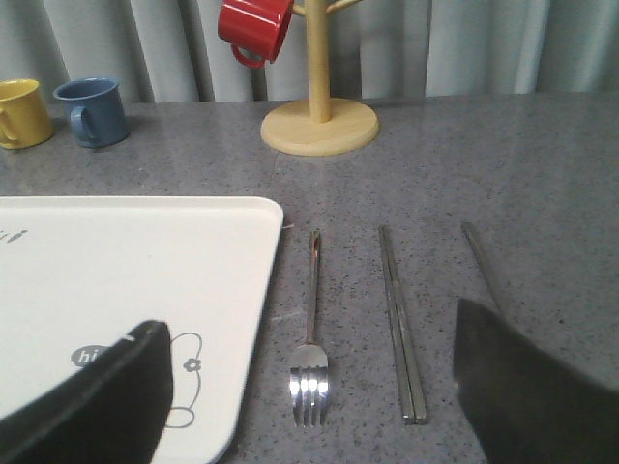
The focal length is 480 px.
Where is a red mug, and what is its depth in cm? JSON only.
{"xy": [254, 24], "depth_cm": 51.0}
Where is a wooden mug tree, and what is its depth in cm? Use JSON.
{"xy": [319, 126], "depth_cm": 58.1}
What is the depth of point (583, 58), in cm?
63.1
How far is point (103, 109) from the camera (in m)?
0.579
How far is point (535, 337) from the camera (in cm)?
31.9
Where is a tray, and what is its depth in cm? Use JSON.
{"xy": [93, 266], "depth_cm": 40.5}
